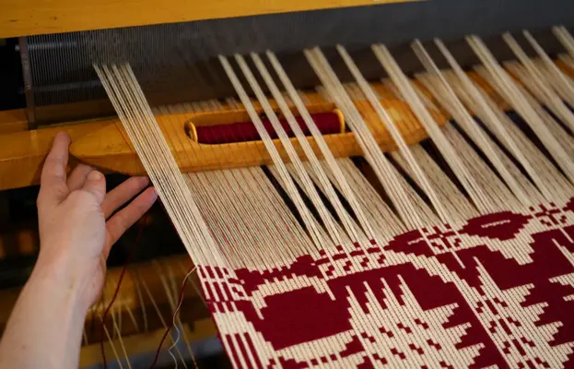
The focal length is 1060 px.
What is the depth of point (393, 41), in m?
1.003
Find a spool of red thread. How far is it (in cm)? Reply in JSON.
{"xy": [252, 134], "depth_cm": 91.4}
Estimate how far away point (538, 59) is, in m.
1.055
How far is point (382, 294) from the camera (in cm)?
81.4
